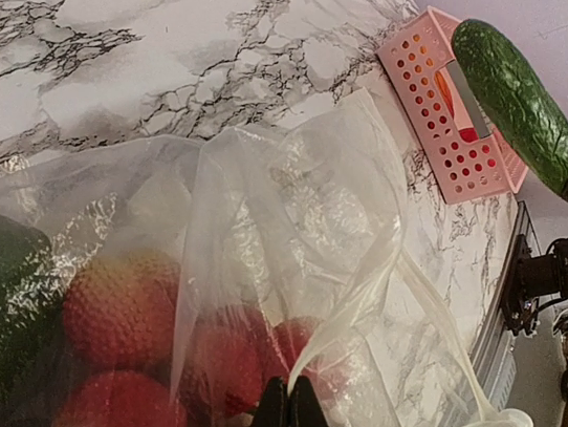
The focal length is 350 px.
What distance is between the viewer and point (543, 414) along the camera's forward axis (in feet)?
1.53

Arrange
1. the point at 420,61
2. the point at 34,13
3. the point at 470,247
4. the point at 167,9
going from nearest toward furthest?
the point at 34,13, the point at 167,9, the point at 420,61, the point at 470,247

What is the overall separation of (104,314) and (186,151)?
0.10 m

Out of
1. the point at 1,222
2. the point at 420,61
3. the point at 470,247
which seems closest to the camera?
the point at 1,222

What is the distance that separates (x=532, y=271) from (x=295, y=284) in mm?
428

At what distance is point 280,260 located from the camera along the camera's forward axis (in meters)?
0.20

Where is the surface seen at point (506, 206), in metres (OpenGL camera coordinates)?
(0.381, 0.011, -0.523)

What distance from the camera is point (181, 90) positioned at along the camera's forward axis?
0.644 feet

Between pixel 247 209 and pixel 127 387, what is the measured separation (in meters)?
0.12

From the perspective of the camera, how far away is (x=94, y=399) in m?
0.09

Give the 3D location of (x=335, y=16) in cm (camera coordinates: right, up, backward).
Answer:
(5.5, 20.9, -33.3)

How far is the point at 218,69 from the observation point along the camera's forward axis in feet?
0.71

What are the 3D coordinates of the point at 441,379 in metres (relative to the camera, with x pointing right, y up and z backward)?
(0.145, -0.153, -0.280)

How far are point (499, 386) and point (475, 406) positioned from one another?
3.31 inches

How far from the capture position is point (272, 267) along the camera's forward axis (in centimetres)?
20.0

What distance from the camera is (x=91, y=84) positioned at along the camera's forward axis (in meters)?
0.16

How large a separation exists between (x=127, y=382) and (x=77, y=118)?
0.13 metres

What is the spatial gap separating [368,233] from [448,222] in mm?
148

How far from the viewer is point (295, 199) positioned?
0.743 feet

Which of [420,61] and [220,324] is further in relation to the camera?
[420,61]

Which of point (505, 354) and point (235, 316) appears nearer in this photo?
point (235, 316)

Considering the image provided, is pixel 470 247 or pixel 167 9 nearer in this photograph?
pixel 167 9

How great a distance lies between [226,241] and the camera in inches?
7.32
